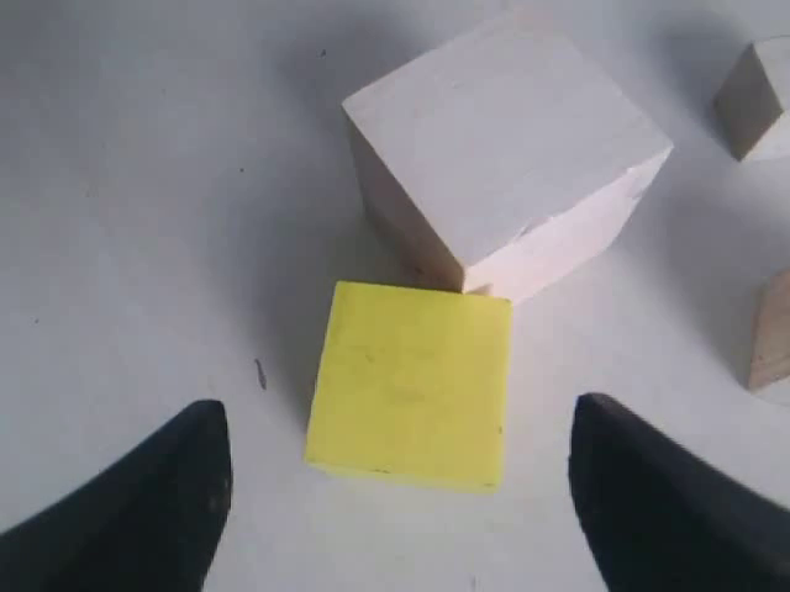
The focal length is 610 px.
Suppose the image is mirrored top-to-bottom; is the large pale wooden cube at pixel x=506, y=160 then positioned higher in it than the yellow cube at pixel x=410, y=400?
No.
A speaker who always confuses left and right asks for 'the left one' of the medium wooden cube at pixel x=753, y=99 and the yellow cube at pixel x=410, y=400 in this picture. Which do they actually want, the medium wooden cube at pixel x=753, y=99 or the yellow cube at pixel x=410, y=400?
The medium wooden cube.
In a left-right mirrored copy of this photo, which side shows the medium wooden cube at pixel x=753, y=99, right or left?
Left.
